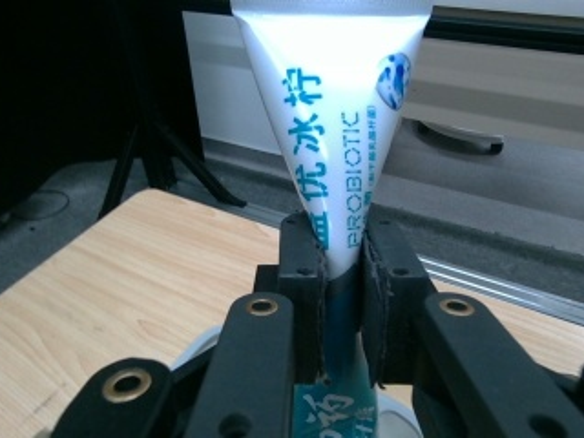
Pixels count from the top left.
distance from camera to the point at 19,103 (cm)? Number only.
129.3

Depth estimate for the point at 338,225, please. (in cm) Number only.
8.7

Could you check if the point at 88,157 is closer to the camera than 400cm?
yes

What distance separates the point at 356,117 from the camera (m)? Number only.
0.079

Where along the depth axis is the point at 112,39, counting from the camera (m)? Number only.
1.135

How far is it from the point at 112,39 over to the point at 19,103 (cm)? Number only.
42.7

